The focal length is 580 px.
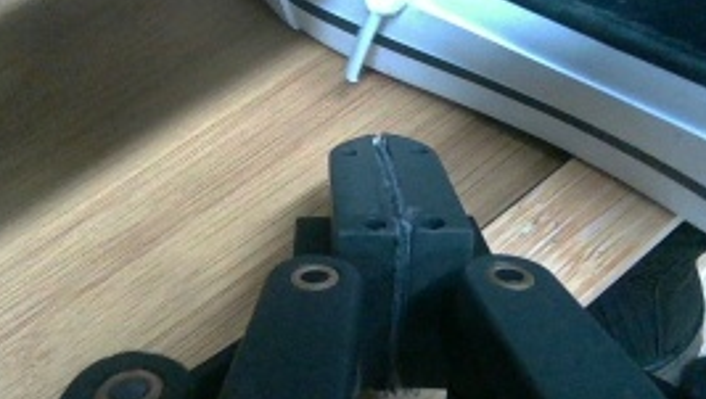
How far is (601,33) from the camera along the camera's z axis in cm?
9.7

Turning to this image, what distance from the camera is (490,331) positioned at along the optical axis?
65mm

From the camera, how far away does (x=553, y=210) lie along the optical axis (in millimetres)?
105

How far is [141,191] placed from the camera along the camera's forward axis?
12.5 cm

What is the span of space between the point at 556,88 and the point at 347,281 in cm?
5.8

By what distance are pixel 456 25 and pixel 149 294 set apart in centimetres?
7.9

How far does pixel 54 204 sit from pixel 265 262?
5.4 centimetres

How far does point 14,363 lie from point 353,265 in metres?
0.075

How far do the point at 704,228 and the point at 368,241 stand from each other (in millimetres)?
64

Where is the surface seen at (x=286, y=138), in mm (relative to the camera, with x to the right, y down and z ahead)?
(-15, -14, 127)

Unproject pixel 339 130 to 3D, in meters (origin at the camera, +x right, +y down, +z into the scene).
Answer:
(-0.003, -0.015, 0.126)

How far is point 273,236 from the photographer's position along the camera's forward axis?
0.377ft

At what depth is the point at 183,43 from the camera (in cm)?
14.8

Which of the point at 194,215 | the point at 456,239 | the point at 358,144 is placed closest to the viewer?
the point at 456,239

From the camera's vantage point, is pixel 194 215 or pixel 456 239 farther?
pixel 194 215

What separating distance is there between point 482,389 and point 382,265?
20 mm

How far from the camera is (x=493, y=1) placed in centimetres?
10.5

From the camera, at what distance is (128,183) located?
0.127 meters

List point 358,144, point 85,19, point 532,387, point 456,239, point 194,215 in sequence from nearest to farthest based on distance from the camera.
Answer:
point 532,387 < point 456,239 < point 358,144 < point 194,215 < point 85,19

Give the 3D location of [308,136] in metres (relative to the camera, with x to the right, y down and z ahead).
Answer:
(-0.010, -0.014, 0.127)

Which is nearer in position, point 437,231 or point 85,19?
point 437,231

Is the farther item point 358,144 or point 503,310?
point 358,144

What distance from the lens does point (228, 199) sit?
121 millimetres
